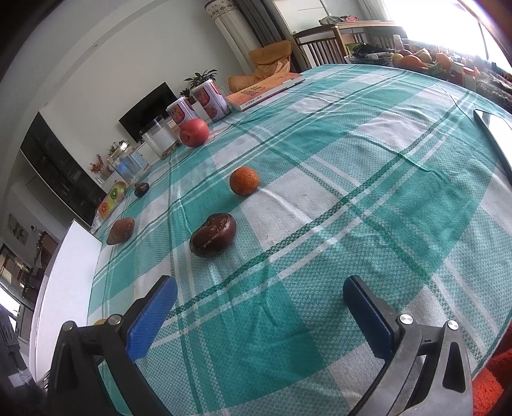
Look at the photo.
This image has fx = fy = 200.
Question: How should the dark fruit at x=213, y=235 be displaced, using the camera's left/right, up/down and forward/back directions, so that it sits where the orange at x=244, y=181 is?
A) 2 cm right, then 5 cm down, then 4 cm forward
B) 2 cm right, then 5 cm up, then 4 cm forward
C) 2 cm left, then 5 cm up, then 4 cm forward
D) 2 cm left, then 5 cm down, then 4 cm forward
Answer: B

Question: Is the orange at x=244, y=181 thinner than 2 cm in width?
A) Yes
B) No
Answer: B

